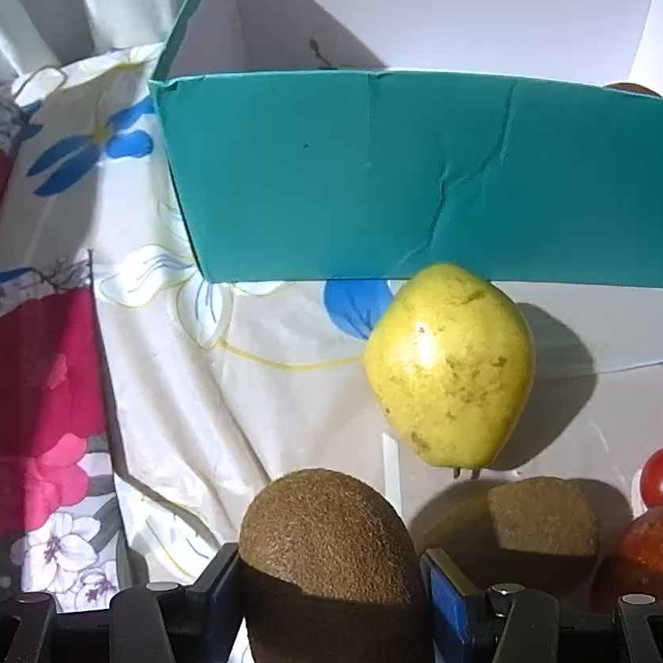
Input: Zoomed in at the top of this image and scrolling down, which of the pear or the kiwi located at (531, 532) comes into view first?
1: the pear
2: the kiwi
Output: 1
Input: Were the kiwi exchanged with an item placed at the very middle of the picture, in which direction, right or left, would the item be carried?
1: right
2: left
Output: 1
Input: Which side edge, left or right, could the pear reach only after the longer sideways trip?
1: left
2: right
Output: 1
